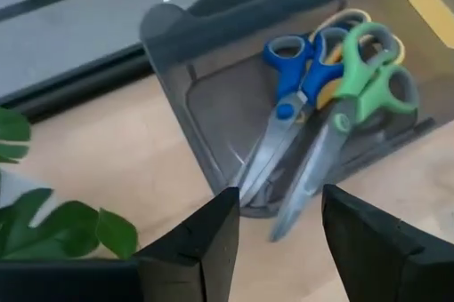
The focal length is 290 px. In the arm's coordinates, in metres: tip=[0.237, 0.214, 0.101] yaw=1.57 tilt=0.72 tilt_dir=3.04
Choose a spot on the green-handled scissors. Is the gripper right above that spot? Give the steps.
Green-handled scissors: pixel (358, 107)
Going straight down, the gripper lands at: (255, 222)
Gap right in the picture ≈ 0.053 m
Gap up in the picture ≈ 0.057 m
Picture right, in the arm's axes = (cos(yaw), sin(yaw)) = (cos(1.57), sin(1.57)) = (0.001, 1.000)
Picture up, in the arm's axes = (-sin(yaw), cos(yaw)) = (-1.000, 0.001)
Move = gap right × picture right + gap up × picture up = 0.053 × (0.001, 1.000) + 0.057 × (-1.000, 0.001) = (-0.057, 0.053) m
Goal = tip + move = (0.237, 0.214) + (-0.057, 0.053) = (0.180, 0.267) m
Length of the move = √((-0.057)² + 0.053²) = 0.078 m
Lined up (within 0.02 m)? 0.078 ≥ 0.02, so no
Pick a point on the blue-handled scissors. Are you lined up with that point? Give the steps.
Blue-handled scissors: pixel (290, 88)
Going straight down, the gripper lands at: (255, 222)
Gap right in the picture ≈ 0.017 m
Gap up in the picture ≈ 0.075 m
Picture right, in the arm's axes = (cos(yaw), sin(yaw)) = (cos(1.57), sin(1.57)) = (0.001, 1.000)
Picture up, in the arm's axes = (-sin(yaw), cos(yaw)) = (-1.000, 0.001)
Move = gap right × picture right + gap up × picture up = 0.017 × (0.001, 1.000) + 0.075 × (-1.000, 0.001) = (-0.075, 0.017) m
Goal = tip + move = (0.237, 0.214) + (-0.075, 0.017) = (0.162, 0.231) m
Length of the move = √((-0.075)² + 0.017²) = 0.077 m
Lined up (within 0.02 m)? 0.077 ≥ 0.02, so no
